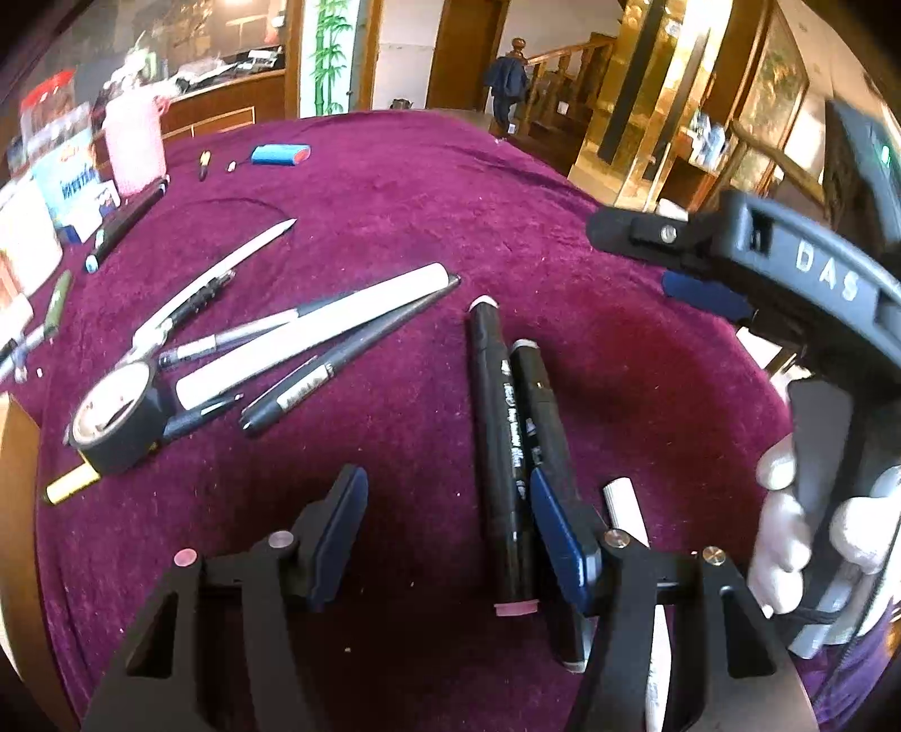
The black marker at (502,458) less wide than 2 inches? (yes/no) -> yes
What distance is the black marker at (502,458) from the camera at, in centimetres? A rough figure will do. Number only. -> 12
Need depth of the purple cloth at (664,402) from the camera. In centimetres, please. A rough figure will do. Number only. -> 17
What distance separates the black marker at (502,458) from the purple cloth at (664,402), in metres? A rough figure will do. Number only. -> 0.12
